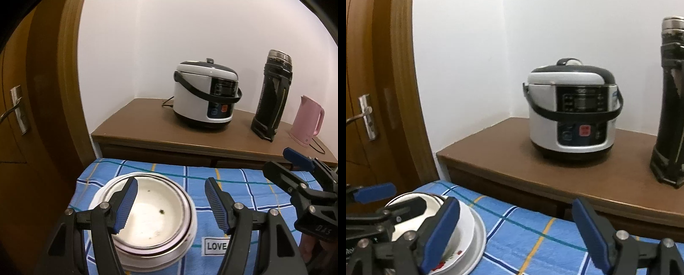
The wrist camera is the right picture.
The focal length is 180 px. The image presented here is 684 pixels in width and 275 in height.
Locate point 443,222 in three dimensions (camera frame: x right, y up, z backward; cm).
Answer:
(-3.9, -4.5, -8.2)

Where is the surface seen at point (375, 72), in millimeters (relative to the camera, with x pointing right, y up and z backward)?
(-442, 221, -411)

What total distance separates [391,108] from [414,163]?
170mm

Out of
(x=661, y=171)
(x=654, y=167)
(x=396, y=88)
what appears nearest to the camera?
(x=661, y=171)

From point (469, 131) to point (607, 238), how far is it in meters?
0.562

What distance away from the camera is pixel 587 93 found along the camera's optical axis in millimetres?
298

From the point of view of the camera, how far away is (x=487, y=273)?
184 millimetres

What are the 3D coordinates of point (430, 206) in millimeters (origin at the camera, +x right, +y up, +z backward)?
(-137, -108, -244)

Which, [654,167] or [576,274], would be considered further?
[654,167]

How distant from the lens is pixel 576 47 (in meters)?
0.544

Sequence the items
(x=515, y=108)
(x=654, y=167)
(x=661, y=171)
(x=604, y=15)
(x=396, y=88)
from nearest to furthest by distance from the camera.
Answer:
(x=661, y=171)
(x=654, y=167)
(x=396, y=88)
(x=604, y=15)
(x=515, y=108)

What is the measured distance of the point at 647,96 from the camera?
0.463 m

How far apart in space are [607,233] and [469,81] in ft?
1.881

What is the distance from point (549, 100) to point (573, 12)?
446 mm

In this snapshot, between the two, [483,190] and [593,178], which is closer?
[593,178]

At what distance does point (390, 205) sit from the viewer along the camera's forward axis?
114 mm

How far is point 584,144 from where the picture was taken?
327 mm

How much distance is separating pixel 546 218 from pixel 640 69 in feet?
1.790

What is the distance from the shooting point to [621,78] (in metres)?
0.498

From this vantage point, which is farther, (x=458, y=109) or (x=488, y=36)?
(x=488, y=36)

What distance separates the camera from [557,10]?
1.712 ft

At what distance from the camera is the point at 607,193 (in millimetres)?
260

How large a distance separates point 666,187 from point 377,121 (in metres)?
0.812
